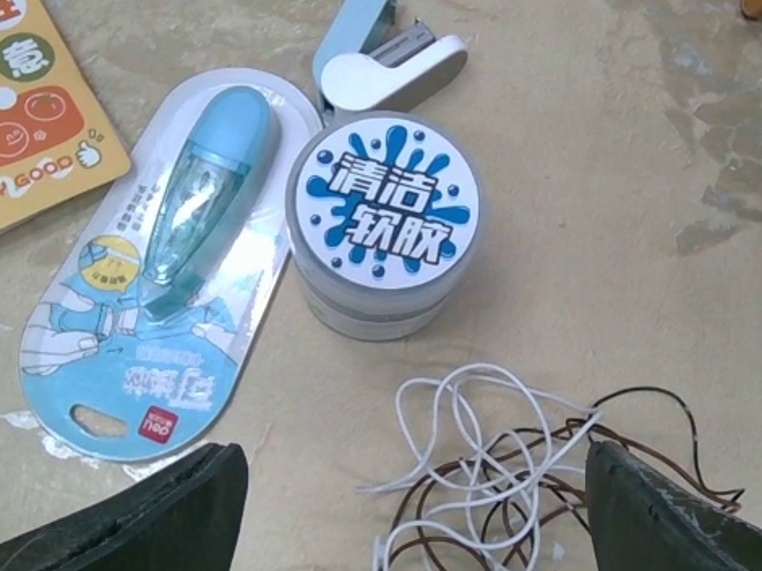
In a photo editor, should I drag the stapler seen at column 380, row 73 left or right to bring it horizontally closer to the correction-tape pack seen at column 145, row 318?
Left
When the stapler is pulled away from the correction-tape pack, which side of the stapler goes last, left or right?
Left
